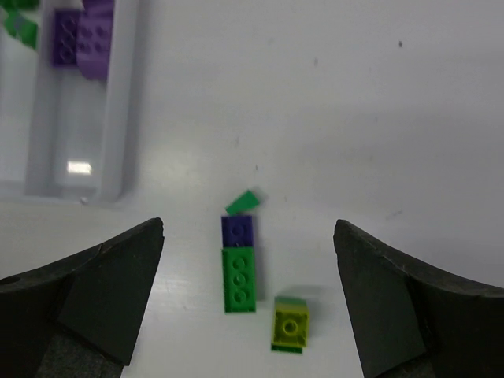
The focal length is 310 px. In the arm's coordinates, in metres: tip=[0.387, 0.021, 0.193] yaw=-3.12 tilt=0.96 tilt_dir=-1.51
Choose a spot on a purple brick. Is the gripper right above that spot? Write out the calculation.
Purple brick: pixel (237, 227)
Spot straight below the gripper: (265, 218)
Offset right in the picture ≈ -0.028 m
Offset up in the picture ≈ -0.008 m
Picture right, in the arm's axes = (cos(yaw), sin(yaw)) = (cos(-3.12), sin(-3.12)) = (-1.000, -0.022)
Picture up, in the arm's axes = (-sin(yaw), cos(yaw)) = (0.022, -1.000)
Move = offset right · picture right + offset up · picture up = -0.028 · (-1.000, -0.022) + (-0.008) · (0.022, -1.000) = (0.028, 0.009) m
Target = tip + move = (0.387, 0.021) + (0.028, 0.009) = (0.415, 0.030) m
Length of the move = √(0.028² + 0.009²) = 0.029 m
Lined up (within 0.02 m)? 0.029 ≥ 0.02, so no
